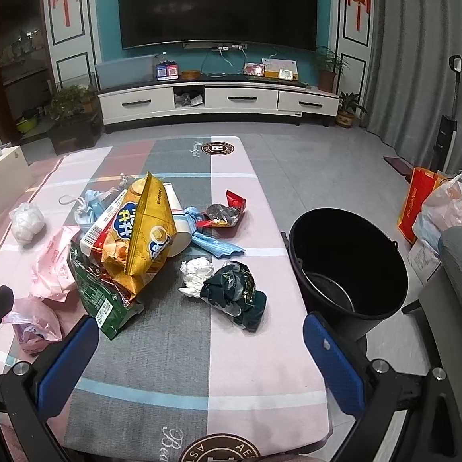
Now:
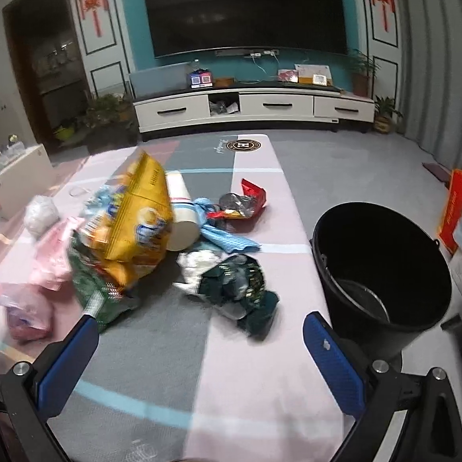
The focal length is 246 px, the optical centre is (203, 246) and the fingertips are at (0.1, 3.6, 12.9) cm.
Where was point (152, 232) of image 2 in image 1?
[161, 247]
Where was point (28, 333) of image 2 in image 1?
[41, 345]
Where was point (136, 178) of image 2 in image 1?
[145, 199]
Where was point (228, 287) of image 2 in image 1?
[229, 292]
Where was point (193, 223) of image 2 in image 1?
[187, 233]
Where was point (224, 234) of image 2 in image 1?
[212, 241]
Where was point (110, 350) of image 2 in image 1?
[126, 352]
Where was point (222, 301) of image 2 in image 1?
[225, 304]
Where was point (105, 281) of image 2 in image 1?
[114, 291]
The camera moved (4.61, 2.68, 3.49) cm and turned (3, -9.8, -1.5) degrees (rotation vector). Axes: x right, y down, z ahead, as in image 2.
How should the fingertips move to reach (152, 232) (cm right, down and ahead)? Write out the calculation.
Match in image 1: (161, 247)
Lens distortion: small
With the camera's turn undone = (161, 247) rotated by (-3, 9.8, 1.5) degrees = (203, 259)
Shift in x = 203 - 152 = 51 px
Pixels from centre = 203 - 203 = 0 px
Depth = (focal length * move right - pixels from centre * move ahead) / shift = (246 * 4.61 - 0 * 3.49) / 51 = (1134.06 - 0) / 51 = 1134.06 / 51 = 22.2 cm
Right of the camera = (x - centre x) * depth / focal length = (152 - 203) * 22.2 / 246 = -4.6 cm
Down from the camera = (y - centre y) * depth / focal length = (232 - 246) * 22.2 / 246 = -1.3 cm
Offset = (right, down, depth) - fingertips = (-4.6, -1.3, 22.2) - (0.1, 3.6, 12.9) = (-4.7, -4.9, 9.3) cm
Between the fingers? no
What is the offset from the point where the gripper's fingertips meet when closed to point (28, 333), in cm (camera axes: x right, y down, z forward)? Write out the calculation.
Match in image 1: (41, 345)
Lens distortion: too large to triangulate
Depth by eye ~ 22.2 cm
Right of the camera ~ -20.7 cm
Down from the camera ~ 10.3 cm
Offset = (right, down, depth) - fingertips = (-20.7, 10.3, 22.2) - (0.1, 3.6, 12.9) = (-20.8, 6.7, 9.3) cm
Between the fingers? no
